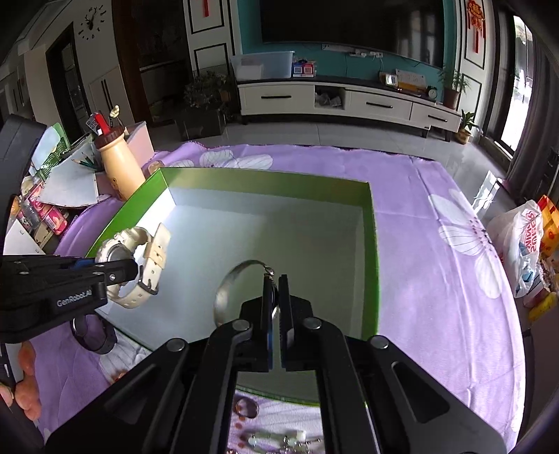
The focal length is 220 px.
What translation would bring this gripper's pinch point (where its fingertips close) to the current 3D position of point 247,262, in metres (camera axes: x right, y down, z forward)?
(-0.031, 0.001, 0.099)

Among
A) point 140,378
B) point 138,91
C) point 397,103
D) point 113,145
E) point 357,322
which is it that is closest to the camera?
point 140,378

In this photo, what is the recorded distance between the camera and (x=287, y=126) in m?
1.61

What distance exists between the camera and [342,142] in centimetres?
138.2

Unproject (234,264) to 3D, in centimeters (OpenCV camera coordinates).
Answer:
(-4.6, 4.1, 23.6)

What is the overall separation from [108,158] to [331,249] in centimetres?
39.1

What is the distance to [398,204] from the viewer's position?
29.1 cm

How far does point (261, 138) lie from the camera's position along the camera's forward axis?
147.6cm

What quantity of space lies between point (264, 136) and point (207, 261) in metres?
1.46

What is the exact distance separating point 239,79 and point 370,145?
1.12 m

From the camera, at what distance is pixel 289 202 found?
0.838 ft

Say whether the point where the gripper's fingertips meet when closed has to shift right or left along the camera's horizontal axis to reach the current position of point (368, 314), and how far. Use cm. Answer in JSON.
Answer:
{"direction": "right", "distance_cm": 6.5}

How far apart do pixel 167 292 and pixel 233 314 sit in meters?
0.08

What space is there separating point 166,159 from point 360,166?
410mm

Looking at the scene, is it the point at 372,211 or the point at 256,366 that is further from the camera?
the point at 372,211

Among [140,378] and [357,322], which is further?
[357,322]

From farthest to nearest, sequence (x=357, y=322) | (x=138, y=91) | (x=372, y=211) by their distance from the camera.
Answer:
1. (x=138, y=91)
2. (x=372, y=211)
3. (x=357, y=322)

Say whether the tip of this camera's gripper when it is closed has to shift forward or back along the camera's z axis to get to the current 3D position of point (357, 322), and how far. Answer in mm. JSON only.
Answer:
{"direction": "forward", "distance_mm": 29}

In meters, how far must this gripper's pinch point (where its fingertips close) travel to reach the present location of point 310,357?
0.07

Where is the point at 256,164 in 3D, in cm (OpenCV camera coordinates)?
(-3.5, -11.6, 38.5)

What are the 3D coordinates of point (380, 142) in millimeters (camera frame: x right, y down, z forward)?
(783, -637, 1394)

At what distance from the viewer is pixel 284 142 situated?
1.42 metres

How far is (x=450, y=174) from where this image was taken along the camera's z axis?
1140 mm

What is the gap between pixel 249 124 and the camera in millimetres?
1704

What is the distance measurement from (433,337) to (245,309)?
0.20 m

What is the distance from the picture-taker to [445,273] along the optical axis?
0.20 metres

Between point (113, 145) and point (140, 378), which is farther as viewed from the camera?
point (113, 145)
